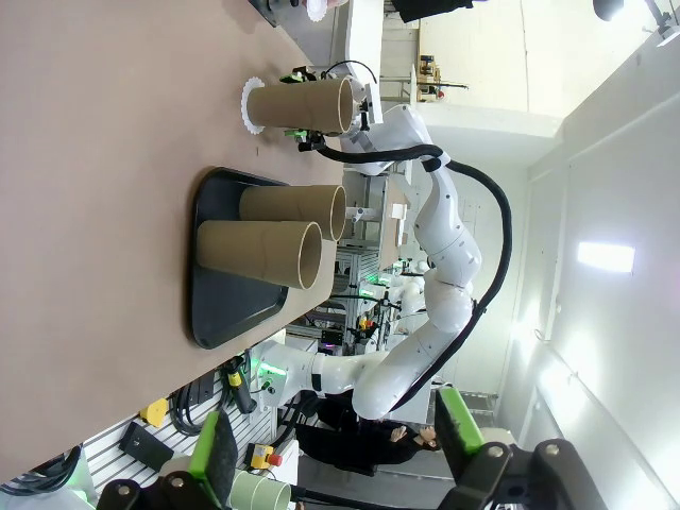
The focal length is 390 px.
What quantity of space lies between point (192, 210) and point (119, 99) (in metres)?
0.197

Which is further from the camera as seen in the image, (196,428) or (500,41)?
(500,41)

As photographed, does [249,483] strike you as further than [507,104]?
No

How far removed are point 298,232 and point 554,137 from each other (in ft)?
13.941

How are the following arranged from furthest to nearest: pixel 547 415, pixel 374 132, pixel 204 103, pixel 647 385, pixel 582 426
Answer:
pixel 547 415
pixel 582 426
pixel 647 385
pixel 374 132
pixel 204 103

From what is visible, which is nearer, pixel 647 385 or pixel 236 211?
pixel 236 211

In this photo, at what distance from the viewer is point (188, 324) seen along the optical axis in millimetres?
520

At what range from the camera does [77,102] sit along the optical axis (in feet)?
0.884

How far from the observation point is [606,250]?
8.254 feet

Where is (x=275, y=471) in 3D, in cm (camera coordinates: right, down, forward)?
(-18.3, 66.5, 110.3)

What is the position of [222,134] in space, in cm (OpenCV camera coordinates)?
(-16.7, -19.5, 54.7)

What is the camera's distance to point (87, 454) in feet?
1.554

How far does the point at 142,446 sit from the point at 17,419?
0.408 meters

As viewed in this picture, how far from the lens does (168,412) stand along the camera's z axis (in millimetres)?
681

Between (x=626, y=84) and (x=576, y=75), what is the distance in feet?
4.513

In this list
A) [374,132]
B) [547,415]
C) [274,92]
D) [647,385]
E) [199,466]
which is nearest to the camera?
[199,466]

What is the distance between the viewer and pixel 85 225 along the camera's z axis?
0.312 meters

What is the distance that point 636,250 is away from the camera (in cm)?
208.1

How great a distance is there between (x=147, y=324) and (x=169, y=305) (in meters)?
0.049

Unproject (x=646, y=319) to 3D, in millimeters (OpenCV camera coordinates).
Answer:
(1991, 356, 1855)

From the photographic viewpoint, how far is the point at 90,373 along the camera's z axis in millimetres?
331

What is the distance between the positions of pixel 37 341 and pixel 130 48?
11.74 inches

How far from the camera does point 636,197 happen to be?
83.61 inches
